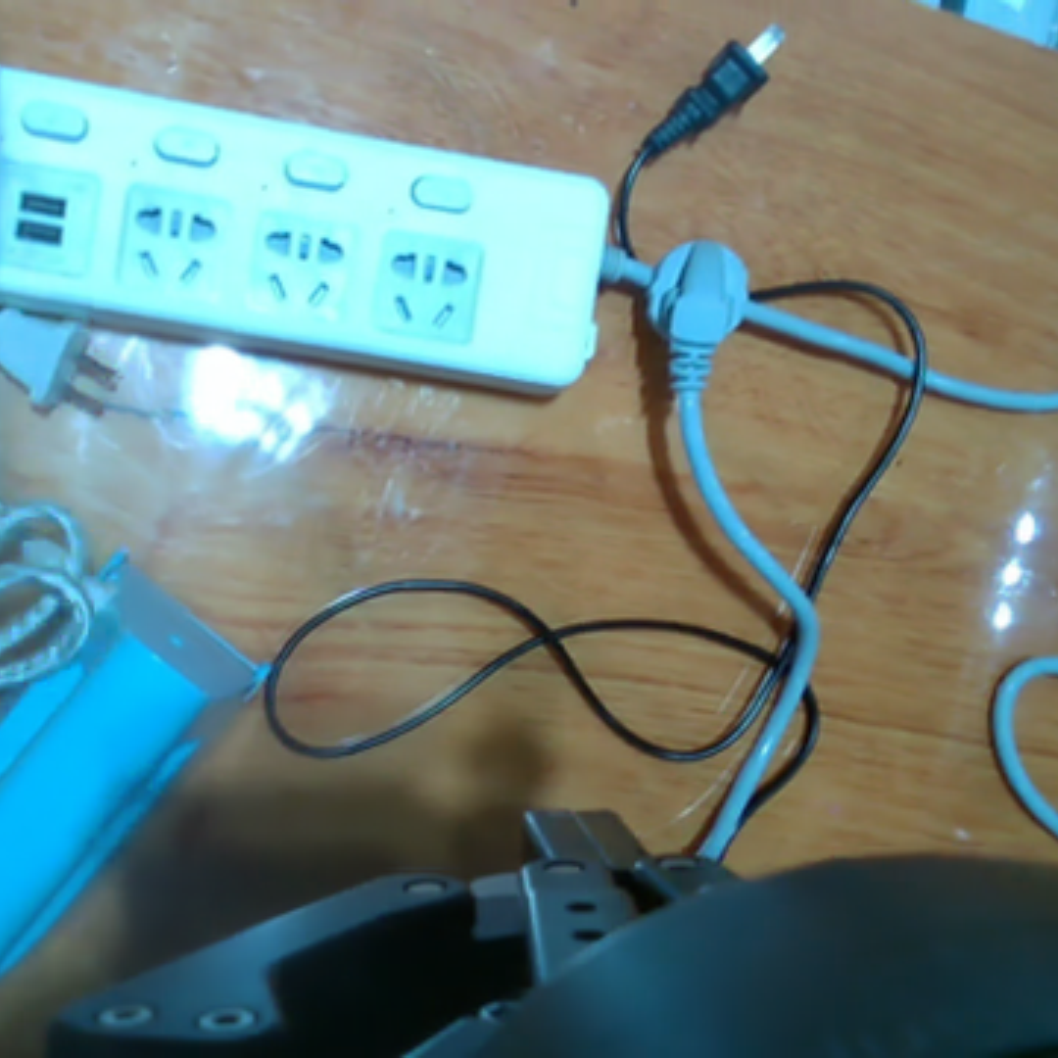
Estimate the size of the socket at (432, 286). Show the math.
Physical size ≈ 3.4 cm
Edges: (376, 278), (478, 294)
Apparent size = √((478 − 376)² + (294 − 278)²) = 103 px
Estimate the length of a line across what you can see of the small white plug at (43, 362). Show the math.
Physical size ≈ 2.8 cm
Edges: (35, 406), (52, 322)
Apparent size = √((52 − 35)² + (406 − 322)²) = 86 px
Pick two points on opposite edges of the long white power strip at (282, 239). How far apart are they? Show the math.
Physical size ≈ 7.2 cm
Edges: (263, 348), (303, 128)
Apparent size = √((303 − 263)² + (348 − 128)²) = 224 px
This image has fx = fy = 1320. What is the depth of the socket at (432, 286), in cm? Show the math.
Distance = focal length × physical size / apparent size = 1320 × 3.4 / 103 = 43.6 cm
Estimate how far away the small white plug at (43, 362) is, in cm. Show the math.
Distance = focal length × physical size / apparent size = 1320 × 2.8 / 86 = 43.0 cm
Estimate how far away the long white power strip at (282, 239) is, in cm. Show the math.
Distance = focal length × physical size / apparent size = 1320 × 7.2 / 224 = 42.4 cm
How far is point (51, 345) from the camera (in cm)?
43.8
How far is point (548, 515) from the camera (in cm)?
47.6
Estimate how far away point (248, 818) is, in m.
0.47
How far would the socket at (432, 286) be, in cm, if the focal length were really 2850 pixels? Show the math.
Distance = focal length × physical size / apparent size = 2850 × 3.4 / 103 = 94.1 cm
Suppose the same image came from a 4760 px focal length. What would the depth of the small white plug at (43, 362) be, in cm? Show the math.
Distance = focal length × physical size / apparent size = 4760 × 2.8 / 86 = 155.0 cm
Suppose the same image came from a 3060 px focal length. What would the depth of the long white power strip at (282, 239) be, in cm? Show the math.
Distance = focal length × physical size / apparent size = 3060 × 7.2 / 224 = 98.4 cm
